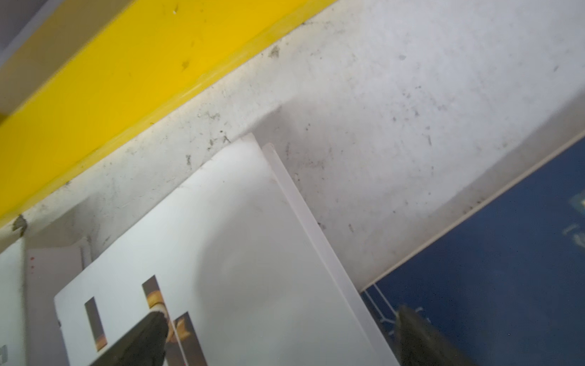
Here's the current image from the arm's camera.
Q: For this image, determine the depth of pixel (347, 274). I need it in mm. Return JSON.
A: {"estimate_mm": 126}
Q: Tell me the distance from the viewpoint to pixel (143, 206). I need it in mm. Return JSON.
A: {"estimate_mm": 184}
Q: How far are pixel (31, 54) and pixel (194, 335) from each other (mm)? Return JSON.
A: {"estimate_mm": 373}
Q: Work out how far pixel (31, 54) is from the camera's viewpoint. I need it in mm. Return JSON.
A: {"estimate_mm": 269}
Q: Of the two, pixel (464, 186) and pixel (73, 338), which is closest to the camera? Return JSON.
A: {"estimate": "pixel (464, 186)"}
